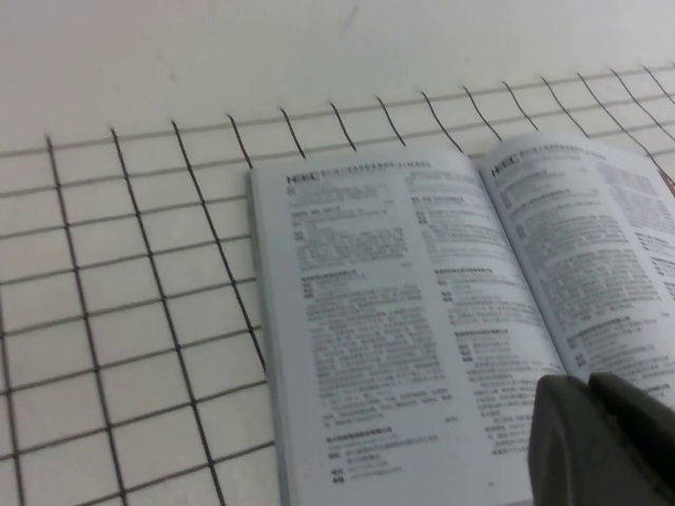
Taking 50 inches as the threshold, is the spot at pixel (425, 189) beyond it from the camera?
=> Nope
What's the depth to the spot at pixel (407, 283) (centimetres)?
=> 47.7 centimetres
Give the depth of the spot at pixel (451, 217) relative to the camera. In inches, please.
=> 20.8 inches
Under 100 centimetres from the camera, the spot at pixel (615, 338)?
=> Yep
